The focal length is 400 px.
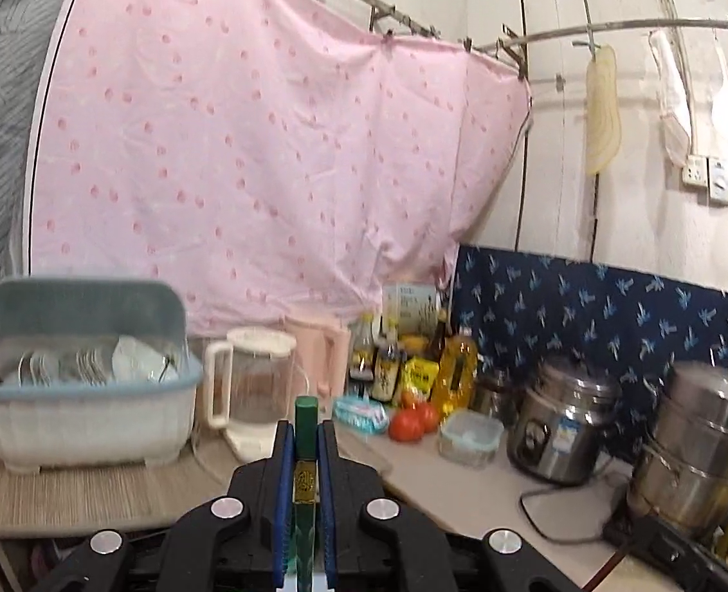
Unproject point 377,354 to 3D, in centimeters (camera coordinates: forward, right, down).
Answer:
(116.5, 4.2, 17.1)

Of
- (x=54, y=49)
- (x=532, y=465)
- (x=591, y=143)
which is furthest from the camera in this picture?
(x=591, y=143)

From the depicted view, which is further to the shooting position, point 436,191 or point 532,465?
point 436,191

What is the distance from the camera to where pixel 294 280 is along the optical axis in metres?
1.000

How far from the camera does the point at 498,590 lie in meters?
0.051

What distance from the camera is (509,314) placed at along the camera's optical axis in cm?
123.2

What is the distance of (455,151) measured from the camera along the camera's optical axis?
1177 millimetres

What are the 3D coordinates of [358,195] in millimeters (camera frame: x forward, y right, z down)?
(1082, -11, -280)

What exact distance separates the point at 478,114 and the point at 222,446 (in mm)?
1222

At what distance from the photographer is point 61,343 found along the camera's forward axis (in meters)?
0.610

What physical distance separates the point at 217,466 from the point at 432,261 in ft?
3.135

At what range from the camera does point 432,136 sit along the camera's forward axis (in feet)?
3.743

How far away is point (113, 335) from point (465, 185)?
1.113m

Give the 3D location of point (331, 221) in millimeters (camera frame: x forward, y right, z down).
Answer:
(1028, -82, -196)

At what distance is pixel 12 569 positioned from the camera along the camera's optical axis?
33.2 cm

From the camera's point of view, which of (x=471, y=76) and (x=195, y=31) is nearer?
(x=195, y=31)

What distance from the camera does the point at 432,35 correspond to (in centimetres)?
112.7

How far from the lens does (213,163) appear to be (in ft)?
2.567

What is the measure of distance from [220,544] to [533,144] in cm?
146.4

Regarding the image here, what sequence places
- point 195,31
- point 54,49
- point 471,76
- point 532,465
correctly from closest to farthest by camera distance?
point 54,49
point 195,31
point 532,465
point 471,76

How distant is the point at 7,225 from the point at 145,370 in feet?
1.371

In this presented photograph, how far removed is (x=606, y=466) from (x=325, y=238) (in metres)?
1.021

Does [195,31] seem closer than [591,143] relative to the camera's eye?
Yes
